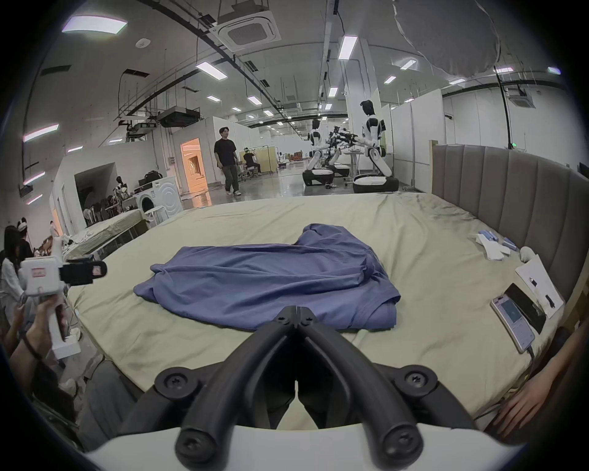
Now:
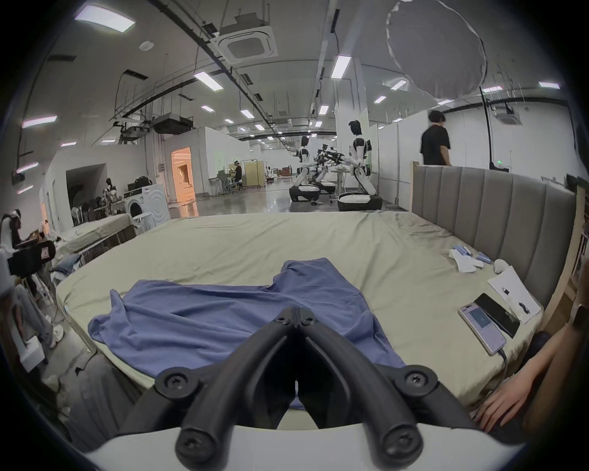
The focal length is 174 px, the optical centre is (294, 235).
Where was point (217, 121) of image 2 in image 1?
[224, 111]
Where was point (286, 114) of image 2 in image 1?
[294, 98]
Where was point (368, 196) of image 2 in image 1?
[384, 178]
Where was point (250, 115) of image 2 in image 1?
[258, 102]
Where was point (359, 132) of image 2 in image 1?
[372, 112]
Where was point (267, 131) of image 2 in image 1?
[277, 116]
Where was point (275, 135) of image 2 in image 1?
[285, 120]
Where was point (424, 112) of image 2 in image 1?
[437, 91]
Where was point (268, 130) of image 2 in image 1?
[277, 115]
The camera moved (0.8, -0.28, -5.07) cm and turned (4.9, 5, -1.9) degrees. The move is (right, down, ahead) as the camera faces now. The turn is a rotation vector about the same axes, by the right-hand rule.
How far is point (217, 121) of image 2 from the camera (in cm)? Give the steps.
Match in image 1: (224, 111)
Lens distortion: too large to triangulate
Estimated depth ≈ 727.3 cm
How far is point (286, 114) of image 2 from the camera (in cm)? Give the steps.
Match in image 1: (294, 98)
Lens distortion: too large to triangulate
Estimated depth ≈ 749.1 cm
